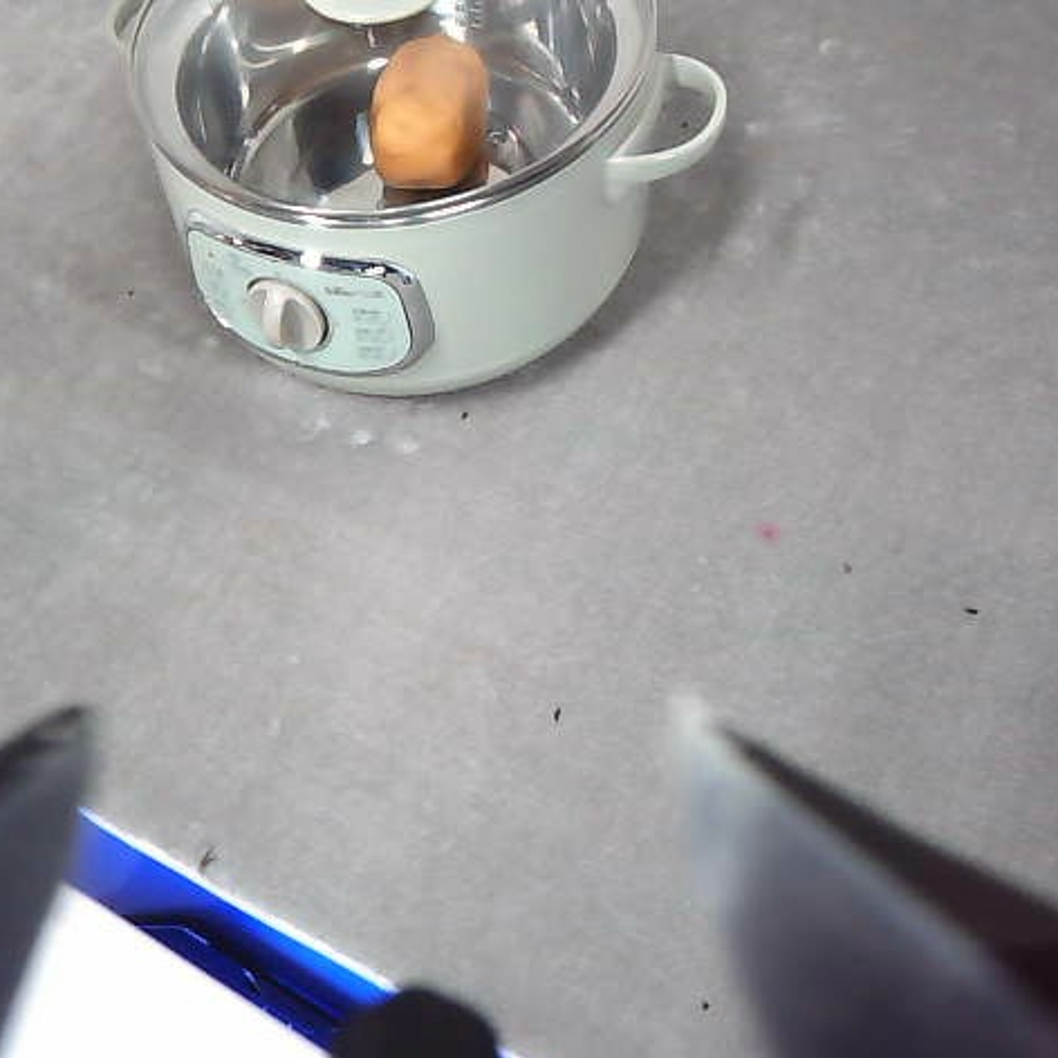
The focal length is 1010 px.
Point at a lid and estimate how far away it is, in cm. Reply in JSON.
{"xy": [254, 90], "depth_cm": 53.6}
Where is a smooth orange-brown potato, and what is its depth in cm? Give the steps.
Position in the image: (433, 88)
Edges: (370, 112), (485, 112)
Apparent size = 485 − 370 = 115 px
Actual size ≈ 5.7 cm
Depth = focal length × actual size / apparent size = 1010 × 5.7 / 115 = 50.1 cm
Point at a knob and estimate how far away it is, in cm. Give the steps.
Position in the image: (288, 314)
Edges: (268, 279), (309, 351)
Apparent size = √((309 − 268)² + (351 − 279)²) = 83 px
Actual size ≈ 3.7 cm
Depth = focal length × actual size / apparent size = 1010 × 3.7 / 83 = 45.0 cm
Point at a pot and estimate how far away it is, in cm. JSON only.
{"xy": [364, 285], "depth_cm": 42.8}
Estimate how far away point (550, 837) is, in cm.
41.6
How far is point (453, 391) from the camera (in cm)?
50.7
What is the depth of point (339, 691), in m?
0.46
